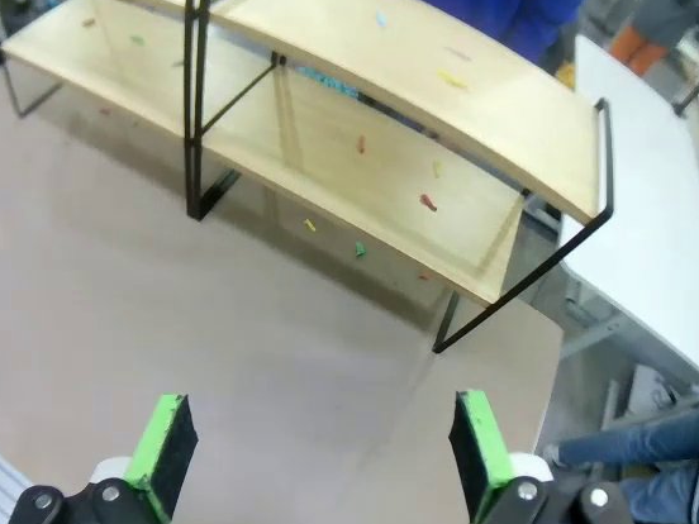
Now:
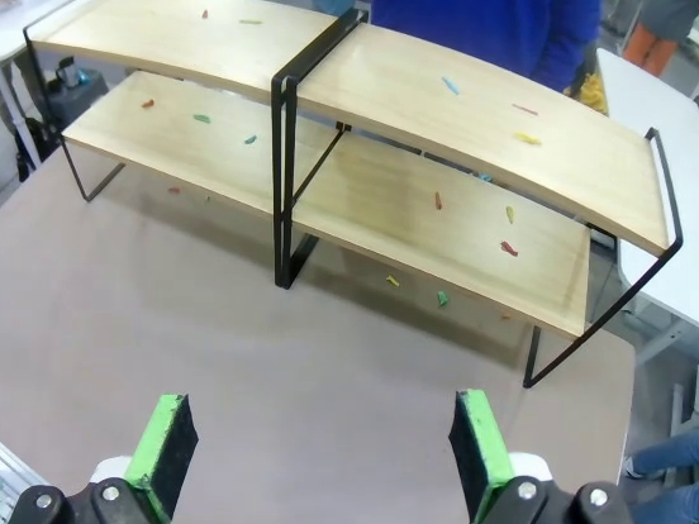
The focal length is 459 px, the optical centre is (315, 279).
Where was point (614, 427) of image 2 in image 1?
[529, 409]
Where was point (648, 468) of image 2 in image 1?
[574, 460]
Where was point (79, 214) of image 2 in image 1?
[10, 129]
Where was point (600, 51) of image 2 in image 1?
[580, 38]
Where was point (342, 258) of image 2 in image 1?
[261, 197]
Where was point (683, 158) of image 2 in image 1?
[646, 154]
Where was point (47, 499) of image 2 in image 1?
on the gripper
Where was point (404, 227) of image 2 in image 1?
[319, 165]
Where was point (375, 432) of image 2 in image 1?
[268, 377]
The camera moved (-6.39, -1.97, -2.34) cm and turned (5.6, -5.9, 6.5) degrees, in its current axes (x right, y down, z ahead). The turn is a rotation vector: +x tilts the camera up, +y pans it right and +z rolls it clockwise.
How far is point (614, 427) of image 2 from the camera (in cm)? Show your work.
In image 1: (529, 409)
Lens distortion: too large to triangulate
Estimated depth ≈ 59.5 cm
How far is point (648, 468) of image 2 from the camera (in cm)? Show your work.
In image 1: (574, 460)
Lens distortion: too large to triangulate
Estimated depth ≈ 122.5 cm
